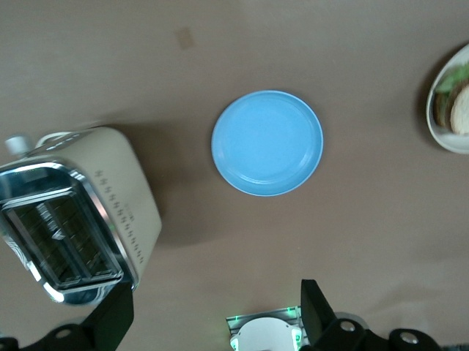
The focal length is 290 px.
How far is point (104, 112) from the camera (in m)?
0.51
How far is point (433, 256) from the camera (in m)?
0.65
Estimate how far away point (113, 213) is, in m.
0.41
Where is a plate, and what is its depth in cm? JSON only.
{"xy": [267, 142], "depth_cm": 52.2}
